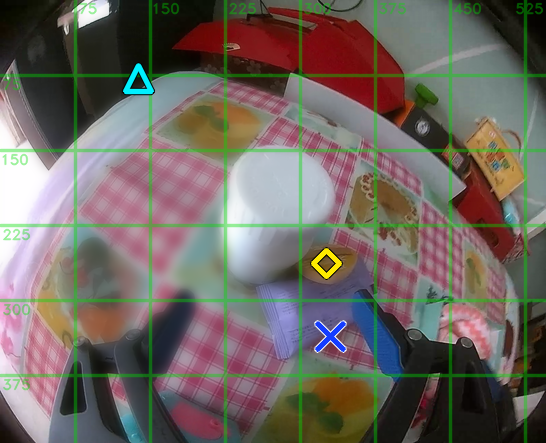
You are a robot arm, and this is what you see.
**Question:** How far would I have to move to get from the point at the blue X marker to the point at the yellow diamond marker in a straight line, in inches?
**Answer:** ~2.7 inches.

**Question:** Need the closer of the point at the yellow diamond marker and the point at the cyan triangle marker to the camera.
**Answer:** The point at the yellow diamond marker.

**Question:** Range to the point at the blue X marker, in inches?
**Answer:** ~6.5 inches.

